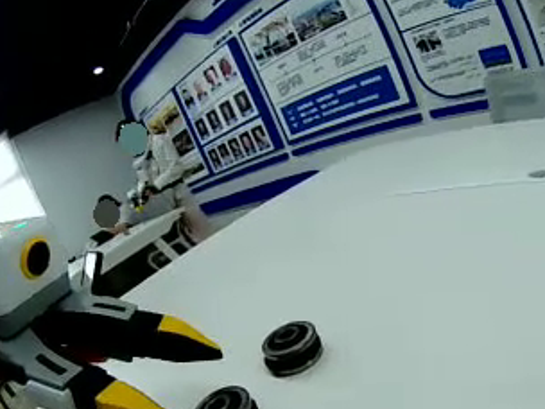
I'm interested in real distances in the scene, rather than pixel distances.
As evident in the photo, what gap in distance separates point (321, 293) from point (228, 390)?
0.15 metres

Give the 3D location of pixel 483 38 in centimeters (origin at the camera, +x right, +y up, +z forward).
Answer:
(112.8, 102.6, 177.8)

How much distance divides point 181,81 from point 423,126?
7.878 ft

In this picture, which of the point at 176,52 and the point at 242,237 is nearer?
the point at 242,237

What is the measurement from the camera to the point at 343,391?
0.662ft

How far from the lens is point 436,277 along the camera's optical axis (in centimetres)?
28.7

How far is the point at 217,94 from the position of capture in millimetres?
3396

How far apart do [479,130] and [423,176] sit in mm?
463

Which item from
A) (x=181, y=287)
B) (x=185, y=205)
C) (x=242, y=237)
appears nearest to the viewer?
(x=181, y=287)

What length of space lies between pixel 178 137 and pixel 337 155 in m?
1.96

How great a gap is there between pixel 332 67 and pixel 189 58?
1.55 m

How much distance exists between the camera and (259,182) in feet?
11.69

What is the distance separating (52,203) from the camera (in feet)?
12.63

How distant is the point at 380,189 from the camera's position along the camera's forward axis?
25.68 inches

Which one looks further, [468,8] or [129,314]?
[468,8]

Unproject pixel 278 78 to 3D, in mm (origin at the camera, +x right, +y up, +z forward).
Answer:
(36, 1009, 2889)

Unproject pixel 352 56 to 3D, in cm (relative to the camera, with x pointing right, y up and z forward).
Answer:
(50.6, 102.7, 240.4)

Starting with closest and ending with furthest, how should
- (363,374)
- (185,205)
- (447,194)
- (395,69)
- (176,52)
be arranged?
(363,374)
(447,194)
(395,69)
(185,205)
(176,52)

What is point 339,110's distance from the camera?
267.4cm

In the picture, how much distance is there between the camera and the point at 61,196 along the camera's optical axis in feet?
12.88

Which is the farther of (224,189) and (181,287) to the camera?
(224,189)

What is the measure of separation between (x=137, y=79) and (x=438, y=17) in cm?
336.2

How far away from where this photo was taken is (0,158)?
11.686 ft
